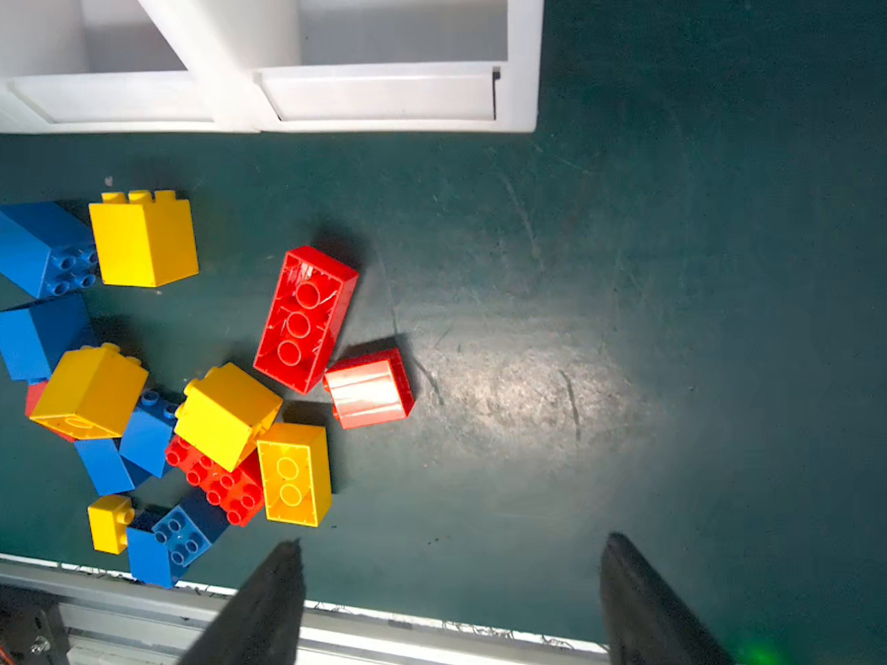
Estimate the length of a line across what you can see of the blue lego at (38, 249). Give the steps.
Real span ~ 4.8 cm
Edge pixels: (36, 203), (42, 297)
Apparent span = sqrt((42 - 36)**2 + (297 - 203)**2) = 94 px
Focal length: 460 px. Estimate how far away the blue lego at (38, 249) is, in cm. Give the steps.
Depth = focal length * real span / apparent span = 460 * 4.8 / 94 = 23.5 cm
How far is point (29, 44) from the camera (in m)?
0.203
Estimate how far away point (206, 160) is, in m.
0.241
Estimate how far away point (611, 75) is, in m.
0.191
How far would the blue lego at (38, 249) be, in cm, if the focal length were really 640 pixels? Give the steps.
Depth = focal length * real span / apparent span = 640 * 4.8 / 94 = 32.7 cm
